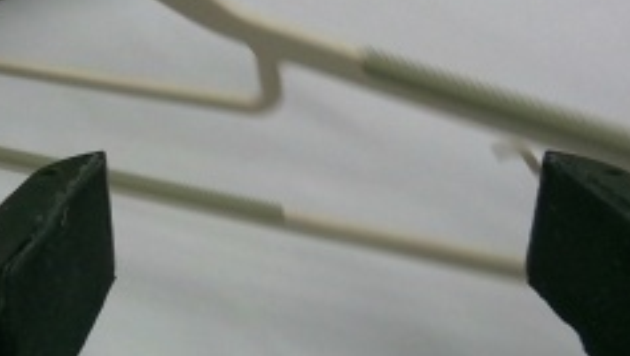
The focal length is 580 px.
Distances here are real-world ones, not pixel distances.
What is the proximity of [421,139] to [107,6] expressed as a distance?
0.23m

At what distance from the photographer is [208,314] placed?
235 mm

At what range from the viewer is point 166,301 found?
0.784ft

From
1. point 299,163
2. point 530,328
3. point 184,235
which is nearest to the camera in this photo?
point 530,328

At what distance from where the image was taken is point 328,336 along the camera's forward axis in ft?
0.76

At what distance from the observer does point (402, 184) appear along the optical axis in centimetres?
28.0

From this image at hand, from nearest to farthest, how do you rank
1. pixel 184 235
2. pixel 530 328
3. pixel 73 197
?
pixel 73 197
pixel 530 328
pixel 184 235

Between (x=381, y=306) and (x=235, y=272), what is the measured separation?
6.3 cm

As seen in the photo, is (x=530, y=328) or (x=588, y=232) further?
(x=530, y=328)

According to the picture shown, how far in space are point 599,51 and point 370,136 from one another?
0.15m

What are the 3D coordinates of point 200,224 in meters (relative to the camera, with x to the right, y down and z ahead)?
(-0.053, 0.021, 0.264)

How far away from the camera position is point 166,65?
0.34 meters

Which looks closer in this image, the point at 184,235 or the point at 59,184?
the point at 59,184

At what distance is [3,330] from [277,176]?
0.724 feet

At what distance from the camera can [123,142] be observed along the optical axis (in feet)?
0.97

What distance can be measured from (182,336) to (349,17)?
0.23 metres

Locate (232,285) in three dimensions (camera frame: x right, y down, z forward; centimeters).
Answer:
(-3.5, 4.5, 24.4)

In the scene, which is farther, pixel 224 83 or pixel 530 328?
pixel 224 83

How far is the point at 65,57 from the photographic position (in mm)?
341

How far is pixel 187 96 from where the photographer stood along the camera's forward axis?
31.7 cm

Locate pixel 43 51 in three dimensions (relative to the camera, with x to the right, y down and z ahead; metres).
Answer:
(-0.169, -0.079, 0.344)

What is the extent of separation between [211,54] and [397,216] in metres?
0.15

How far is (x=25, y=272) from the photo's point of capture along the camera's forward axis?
0.215 ft
